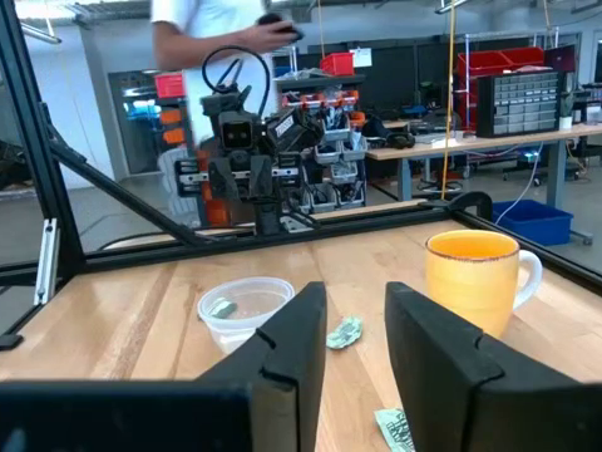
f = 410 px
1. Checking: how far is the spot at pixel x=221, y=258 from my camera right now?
74.4 cm or so.
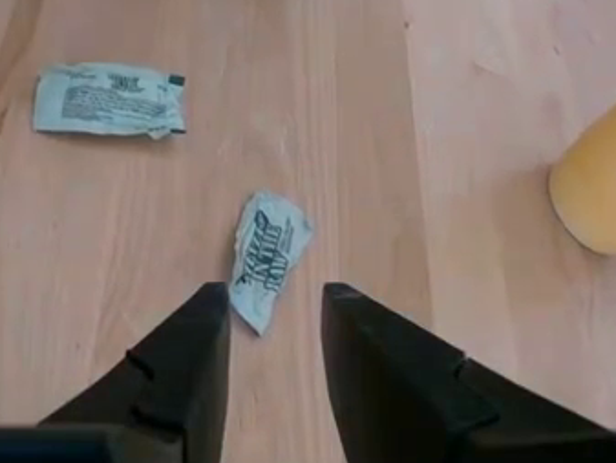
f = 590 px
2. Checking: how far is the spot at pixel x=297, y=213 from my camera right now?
24.4 cm or so.
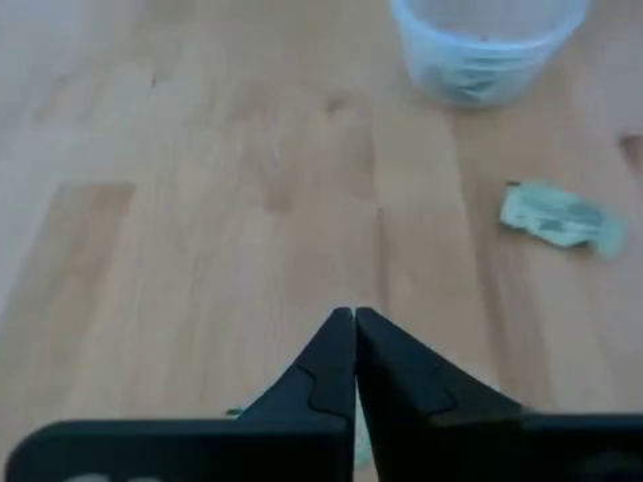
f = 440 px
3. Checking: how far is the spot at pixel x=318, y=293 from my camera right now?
20.9 cm or so.
